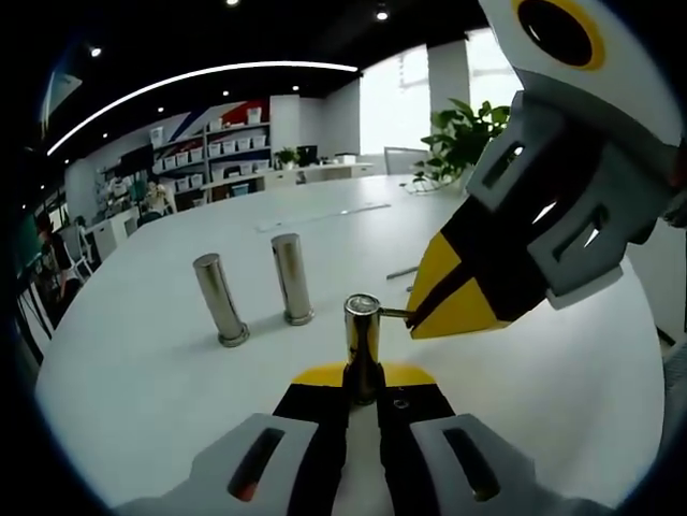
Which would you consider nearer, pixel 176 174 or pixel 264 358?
pixel 264 358

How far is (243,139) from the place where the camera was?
13.322 ft

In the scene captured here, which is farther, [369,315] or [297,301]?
[297,301]

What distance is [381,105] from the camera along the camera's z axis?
342.2 cm

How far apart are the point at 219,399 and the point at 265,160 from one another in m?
5.402

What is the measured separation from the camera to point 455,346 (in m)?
0.138

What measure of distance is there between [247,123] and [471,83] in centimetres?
453.4

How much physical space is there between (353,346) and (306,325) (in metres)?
0.082

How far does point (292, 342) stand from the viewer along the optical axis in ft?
0.484

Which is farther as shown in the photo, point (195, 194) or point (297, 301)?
point (195, 194)

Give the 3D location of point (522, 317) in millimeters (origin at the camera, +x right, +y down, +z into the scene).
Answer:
(141, 46, 154)

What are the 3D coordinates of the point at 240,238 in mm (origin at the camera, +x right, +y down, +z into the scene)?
(-199, -44, 352)

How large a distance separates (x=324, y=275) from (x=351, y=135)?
502.2 centimetres

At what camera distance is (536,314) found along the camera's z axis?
0.506 feet

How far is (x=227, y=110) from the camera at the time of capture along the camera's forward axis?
3749 mm

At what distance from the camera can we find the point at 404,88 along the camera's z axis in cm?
284.6

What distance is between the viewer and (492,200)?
0.078 m

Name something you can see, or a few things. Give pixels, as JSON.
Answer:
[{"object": "cotter pin", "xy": [395, 314]}]
